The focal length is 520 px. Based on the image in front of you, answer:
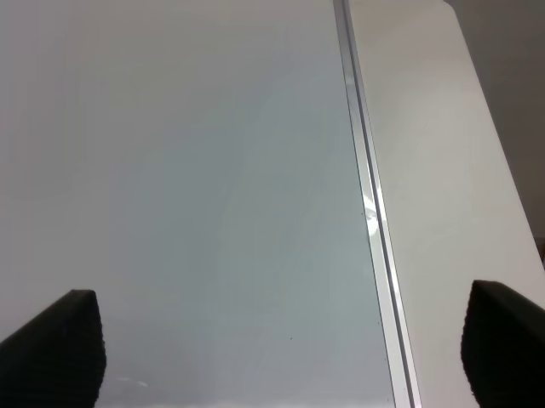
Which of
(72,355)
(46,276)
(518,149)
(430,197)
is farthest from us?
(518,149)

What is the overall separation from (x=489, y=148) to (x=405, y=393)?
0.898 feet

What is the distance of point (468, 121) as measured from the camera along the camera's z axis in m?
0.540

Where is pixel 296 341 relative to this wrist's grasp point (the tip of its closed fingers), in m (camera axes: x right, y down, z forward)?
(0.013, 0.067, 0.250)

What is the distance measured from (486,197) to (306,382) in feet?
0.831

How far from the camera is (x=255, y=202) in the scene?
0.427 metres

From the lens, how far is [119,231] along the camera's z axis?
0.388m

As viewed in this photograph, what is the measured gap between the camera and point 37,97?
44.4 cm

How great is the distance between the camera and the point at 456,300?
0.418 meters

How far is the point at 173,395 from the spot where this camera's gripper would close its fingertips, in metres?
0.242

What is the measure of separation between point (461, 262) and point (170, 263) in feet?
0.792

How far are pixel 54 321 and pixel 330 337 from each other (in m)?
0.298

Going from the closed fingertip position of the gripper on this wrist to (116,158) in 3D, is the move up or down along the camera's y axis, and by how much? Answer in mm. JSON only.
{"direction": "up", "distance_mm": 68}

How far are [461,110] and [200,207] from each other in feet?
1.005

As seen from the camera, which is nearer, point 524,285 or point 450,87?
point 524,285

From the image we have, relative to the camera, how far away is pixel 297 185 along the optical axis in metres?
0.444

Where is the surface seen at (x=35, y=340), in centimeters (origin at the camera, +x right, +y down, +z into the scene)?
(-4.2, 2.4, 9.2)

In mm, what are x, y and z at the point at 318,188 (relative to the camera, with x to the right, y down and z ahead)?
(38, -14, 447)

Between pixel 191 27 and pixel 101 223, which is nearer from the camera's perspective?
pixel 101 223

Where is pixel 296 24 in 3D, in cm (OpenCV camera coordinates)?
(2.4, -19.5, 56.3)

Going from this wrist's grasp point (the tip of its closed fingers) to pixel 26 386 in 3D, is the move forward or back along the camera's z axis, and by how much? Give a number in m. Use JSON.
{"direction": "back", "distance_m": 0.036}

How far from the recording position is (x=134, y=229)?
392 mm

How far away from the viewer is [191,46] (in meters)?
0.516

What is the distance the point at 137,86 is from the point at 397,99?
262 mm

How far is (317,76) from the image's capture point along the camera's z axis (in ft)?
1.712

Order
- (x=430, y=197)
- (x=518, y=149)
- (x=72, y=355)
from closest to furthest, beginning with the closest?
(x=72, y=355)
(x=430, y=197)
(x=518, y=149)
